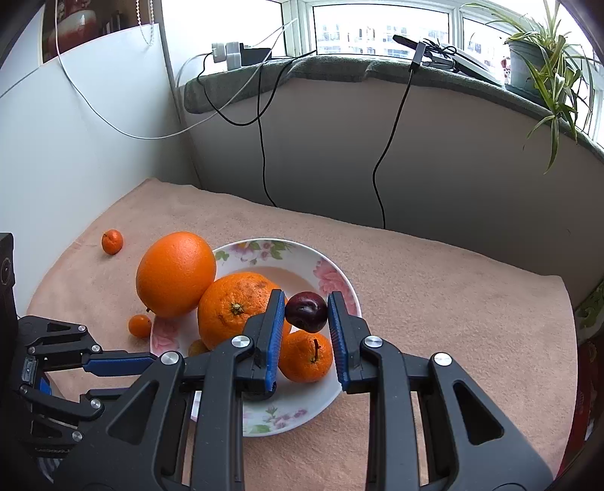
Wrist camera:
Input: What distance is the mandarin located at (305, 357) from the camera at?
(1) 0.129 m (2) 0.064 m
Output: 1
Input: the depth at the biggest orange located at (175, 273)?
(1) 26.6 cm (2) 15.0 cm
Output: 2
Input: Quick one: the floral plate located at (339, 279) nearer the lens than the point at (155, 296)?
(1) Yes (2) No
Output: 2
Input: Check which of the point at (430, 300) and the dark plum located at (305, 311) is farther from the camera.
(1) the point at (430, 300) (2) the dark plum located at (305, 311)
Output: 1
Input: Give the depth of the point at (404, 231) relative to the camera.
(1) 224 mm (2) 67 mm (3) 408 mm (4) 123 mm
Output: 3
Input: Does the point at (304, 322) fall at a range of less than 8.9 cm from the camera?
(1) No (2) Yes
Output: 1
